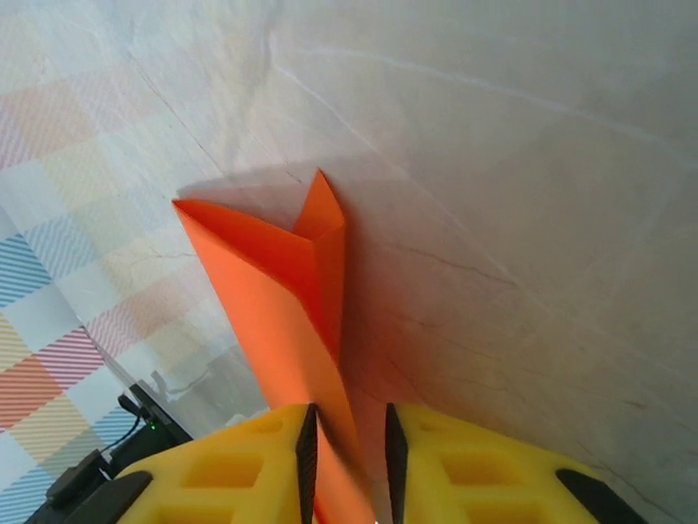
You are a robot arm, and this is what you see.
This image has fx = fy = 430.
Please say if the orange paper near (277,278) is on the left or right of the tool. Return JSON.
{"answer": "left"}
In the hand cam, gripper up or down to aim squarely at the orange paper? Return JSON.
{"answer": "up"}
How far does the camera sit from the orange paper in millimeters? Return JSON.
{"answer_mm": 97}
